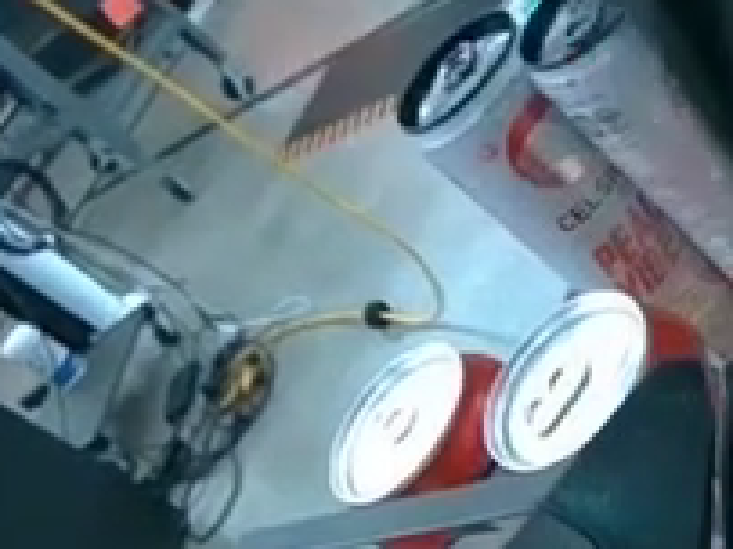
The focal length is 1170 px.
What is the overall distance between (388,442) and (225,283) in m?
3.251

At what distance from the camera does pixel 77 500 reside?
8.623ft

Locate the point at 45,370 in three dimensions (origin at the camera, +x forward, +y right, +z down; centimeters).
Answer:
(377.7, -93.0, 27.7)

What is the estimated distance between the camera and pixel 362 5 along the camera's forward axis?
423.0 cm

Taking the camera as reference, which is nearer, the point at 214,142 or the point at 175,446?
the point at 175,446

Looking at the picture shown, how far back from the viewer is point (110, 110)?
488.0 centimetres

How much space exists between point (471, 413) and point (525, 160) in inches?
3.78

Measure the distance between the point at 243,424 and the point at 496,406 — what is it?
263.1 cm

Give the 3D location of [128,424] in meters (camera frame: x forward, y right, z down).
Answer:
(3.431, -0.628, 0.404)

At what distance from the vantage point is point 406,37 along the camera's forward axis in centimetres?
371.2

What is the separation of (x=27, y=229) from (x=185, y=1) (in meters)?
2.118

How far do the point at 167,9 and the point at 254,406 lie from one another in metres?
2.323

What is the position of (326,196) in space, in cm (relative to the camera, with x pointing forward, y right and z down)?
(341.3, -9.8, -22.5)

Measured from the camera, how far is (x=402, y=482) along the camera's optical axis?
33.4cm

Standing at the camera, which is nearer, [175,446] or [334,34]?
[175,446]

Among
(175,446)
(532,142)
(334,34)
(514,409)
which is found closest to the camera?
(514,409)

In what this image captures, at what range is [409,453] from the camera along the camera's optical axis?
13.38 inches

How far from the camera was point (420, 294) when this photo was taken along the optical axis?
262.6 cm

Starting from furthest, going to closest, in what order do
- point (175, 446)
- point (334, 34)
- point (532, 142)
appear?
1. point (334, 34)
2. point (175, 446)
3. point (532, 142)

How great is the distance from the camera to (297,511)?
2501 mm

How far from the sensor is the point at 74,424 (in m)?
3.450

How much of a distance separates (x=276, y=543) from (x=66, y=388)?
11.170 ft
